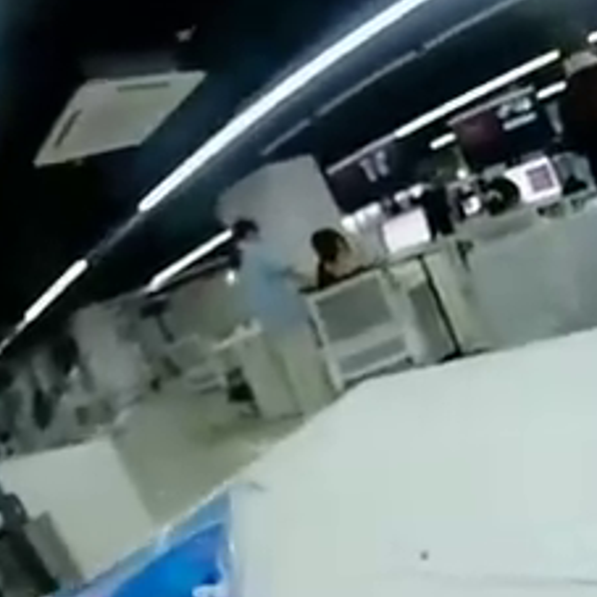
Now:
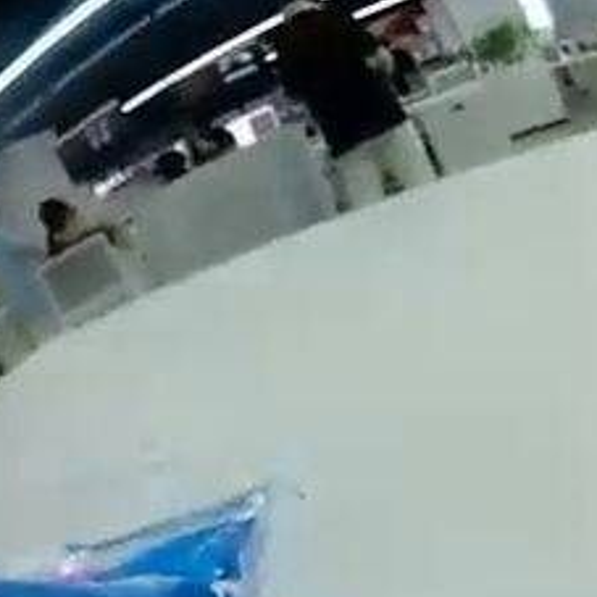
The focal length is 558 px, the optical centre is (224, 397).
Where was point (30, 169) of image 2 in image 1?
[292, 191]
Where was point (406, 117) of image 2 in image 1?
out of view
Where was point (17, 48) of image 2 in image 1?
[287, 68]
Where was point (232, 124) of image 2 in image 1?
[511, 174]
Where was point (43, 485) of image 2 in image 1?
[498, 576]
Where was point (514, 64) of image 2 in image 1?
out of view
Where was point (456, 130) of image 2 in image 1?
out of view
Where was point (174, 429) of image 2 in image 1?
out of view
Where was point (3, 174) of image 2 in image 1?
[265, 193]
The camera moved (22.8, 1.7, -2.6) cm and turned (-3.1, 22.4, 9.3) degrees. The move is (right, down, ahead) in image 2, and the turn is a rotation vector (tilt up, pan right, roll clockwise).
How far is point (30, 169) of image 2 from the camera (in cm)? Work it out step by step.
Match in image 1: (292, 191)
Lens distortion: too large to triangulate
Depth by eye ~ 500.6 cm
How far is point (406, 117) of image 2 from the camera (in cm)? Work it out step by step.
Match in image 1: out of view, so can't triangulate
Depth by eye ~ 234.6 cm
